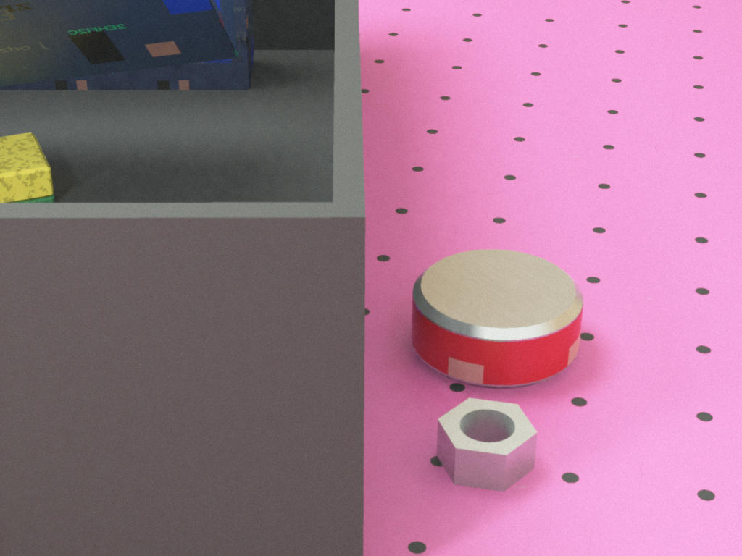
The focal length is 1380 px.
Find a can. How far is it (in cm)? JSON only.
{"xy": [496, 318], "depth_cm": 66.2}
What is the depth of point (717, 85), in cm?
100.6
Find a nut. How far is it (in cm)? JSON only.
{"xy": [486, 457], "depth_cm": 59.7}
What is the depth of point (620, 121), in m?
0.950
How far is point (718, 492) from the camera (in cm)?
60.5
